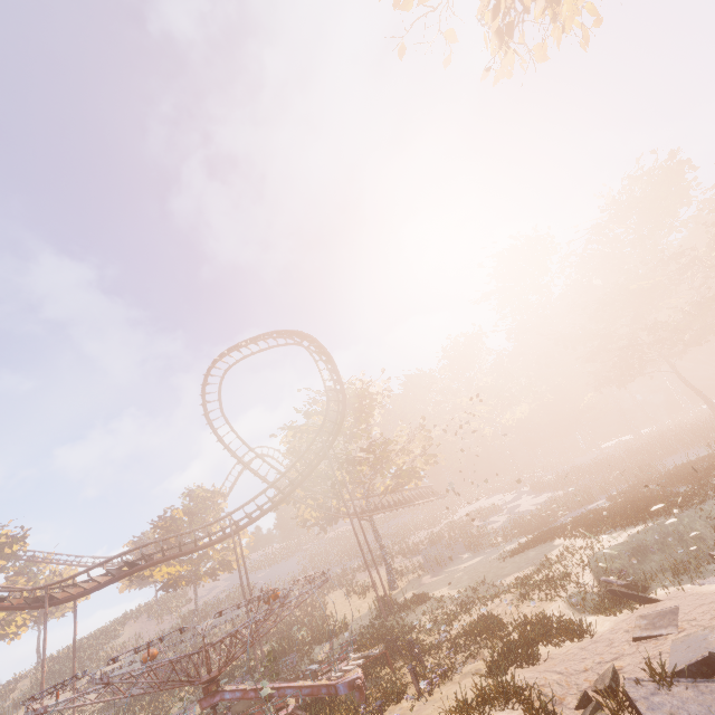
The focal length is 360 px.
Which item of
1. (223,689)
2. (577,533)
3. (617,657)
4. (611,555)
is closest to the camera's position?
(617,657)

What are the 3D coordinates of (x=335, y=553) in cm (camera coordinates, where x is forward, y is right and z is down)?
(5778, -352, 3169)

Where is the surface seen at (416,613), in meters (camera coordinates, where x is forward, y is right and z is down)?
(19.53, 3.20, 14.01)

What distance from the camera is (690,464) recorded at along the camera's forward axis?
24062mm

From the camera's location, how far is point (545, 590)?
44.5ft

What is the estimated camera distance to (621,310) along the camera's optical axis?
1923 inches

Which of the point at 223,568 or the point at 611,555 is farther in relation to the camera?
the point at 223,568

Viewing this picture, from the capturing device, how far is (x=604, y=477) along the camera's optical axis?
38844 millimetres

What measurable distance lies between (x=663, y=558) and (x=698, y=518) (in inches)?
75.0

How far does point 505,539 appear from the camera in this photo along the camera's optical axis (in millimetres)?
32281

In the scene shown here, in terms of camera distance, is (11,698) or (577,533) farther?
(11,698)

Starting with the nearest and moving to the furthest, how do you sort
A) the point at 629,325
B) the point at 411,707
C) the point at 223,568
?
1. the point at 411,707
2. the point at 223,568
3. the point at 629,325

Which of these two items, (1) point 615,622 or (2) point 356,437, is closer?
(1) point 615,622

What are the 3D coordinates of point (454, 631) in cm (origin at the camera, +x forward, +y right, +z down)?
(1509, 408, 1158)

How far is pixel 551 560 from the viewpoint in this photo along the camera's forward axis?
17.4 m

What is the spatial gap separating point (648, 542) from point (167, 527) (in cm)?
4364

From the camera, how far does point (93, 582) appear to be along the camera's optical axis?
71.1 feet

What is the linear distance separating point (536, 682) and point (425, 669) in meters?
5.00

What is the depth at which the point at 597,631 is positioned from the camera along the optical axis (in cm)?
1002

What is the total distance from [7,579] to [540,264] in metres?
95.6

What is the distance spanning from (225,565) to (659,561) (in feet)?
131

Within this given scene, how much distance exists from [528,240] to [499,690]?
68713mm

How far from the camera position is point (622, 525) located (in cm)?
1573
